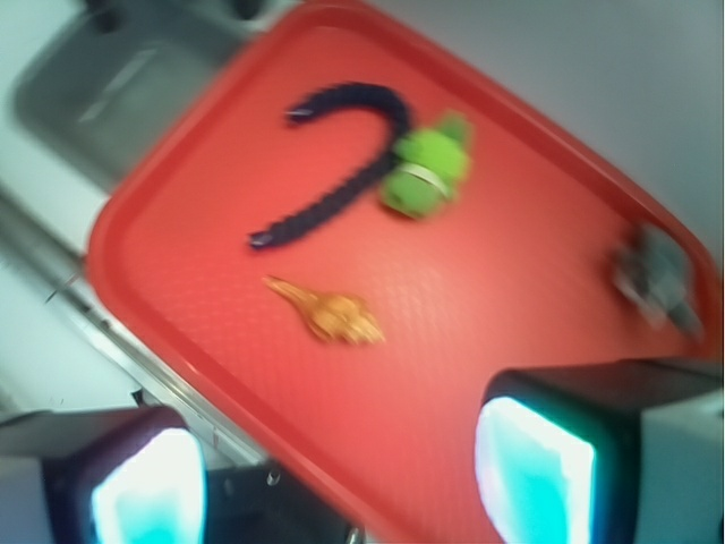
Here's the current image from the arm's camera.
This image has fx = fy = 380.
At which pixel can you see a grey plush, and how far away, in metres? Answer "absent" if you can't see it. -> x=655, y=272, 0.224 metres
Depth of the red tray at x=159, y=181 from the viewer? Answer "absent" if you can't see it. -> 0.264 metres
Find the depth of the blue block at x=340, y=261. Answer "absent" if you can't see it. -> absent
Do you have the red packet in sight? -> nope
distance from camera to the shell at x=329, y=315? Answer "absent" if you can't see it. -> 0.228 metres
